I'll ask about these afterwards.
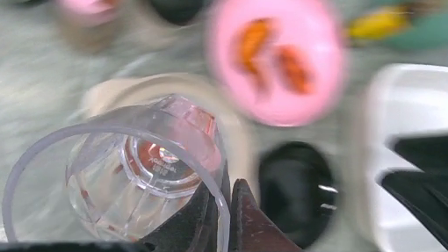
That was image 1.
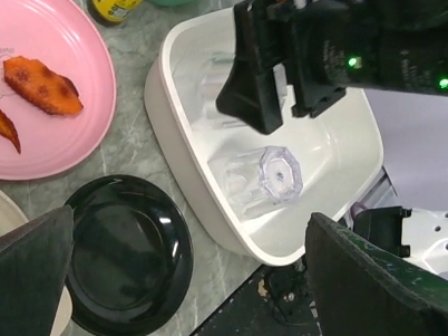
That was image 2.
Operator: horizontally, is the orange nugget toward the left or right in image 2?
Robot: left
